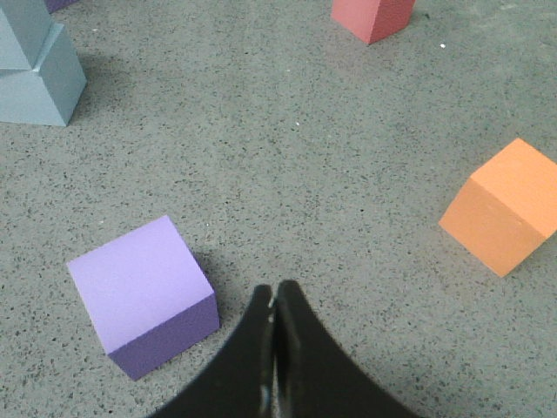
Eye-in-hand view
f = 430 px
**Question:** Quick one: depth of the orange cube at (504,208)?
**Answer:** 28.1 cm.

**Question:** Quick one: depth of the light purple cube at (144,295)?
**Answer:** 23.3 cm.

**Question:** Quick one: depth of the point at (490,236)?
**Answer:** 30.3 cm.

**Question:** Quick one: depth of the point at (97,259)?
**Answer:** 24.2 cm.

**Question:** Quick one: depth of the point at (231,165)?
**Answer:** 36.1 cm.

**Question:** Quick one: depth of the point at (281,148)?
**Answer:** 37.4 cm.

